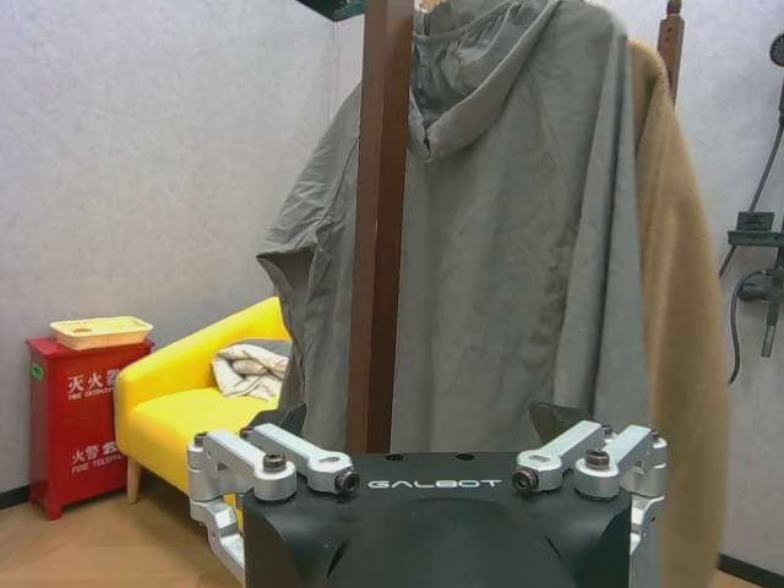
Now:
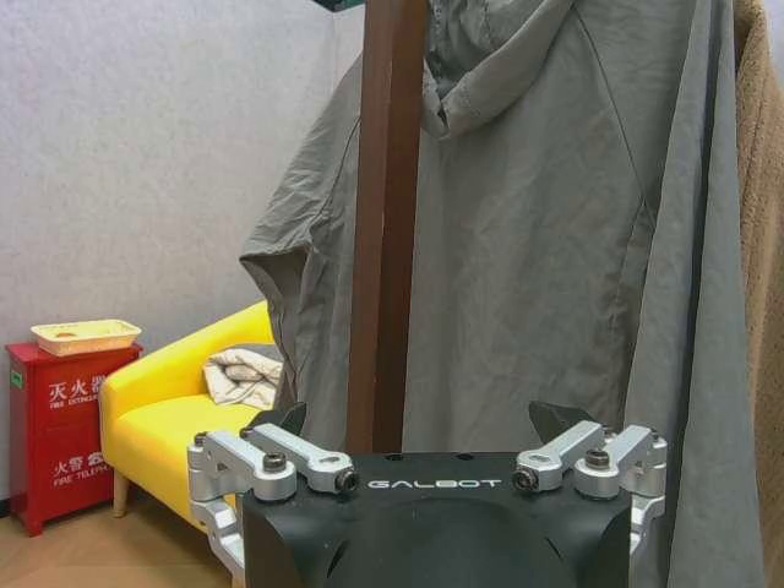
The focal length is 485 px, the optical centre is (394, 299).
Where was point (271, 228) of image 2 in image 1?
[282, 230]
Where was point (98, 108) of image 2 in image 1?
[112, 116]
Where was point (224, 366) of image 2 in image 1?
[231, 361]
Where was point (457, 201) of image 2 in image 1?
[438, 210]
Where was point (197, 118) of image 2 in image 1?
[205, 125]
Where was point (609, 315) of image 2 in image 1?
[551, 299]
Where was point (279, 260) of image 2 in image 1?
[290, 258]
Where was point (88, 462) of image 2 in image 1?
[104, 451]
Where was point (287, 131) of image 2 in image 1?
[289, 137]
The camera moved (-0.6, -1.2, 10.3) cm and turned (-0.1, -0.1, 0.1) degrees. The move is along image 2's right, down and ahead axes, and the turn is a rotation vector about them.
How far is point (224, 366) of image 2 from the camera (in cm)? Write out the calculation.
Same point in image 1: (231, 361)
Lens distortion: small
Without the rotation = (231, 361) rotated by (0.1, 0.1, -0.1) degrees = (232, 360)
Shift in x = 232 - 224 = 8 px, too small to triangulate
Depth ≈ 176.0 cm
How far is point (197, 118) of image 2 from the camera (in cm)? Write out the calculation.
Same point in image 1: (205, 125)
Lens distortion: small
Without the rotation = (205, 125) rotated by (0.1, 0.1, -0.1) degrees = (206, 124)
Shift in x = 206 - 197 = 9 px, too small to triangulate
Depth ≈ 198.3 cm
